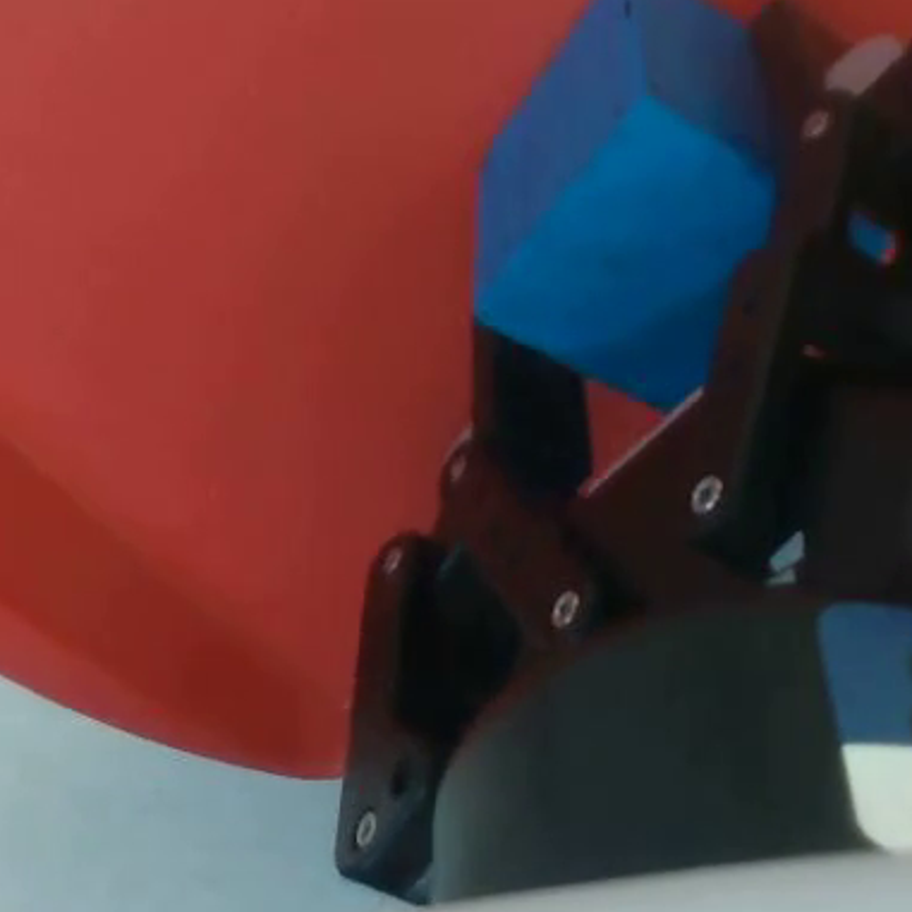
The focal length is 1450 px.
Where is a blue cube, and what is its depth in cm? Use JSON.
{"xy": [609, 199], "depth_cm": 21.2}
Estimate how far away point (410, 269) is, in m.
0.296
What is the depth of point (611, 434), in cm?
32.0
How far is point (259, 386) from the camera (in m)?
0.319
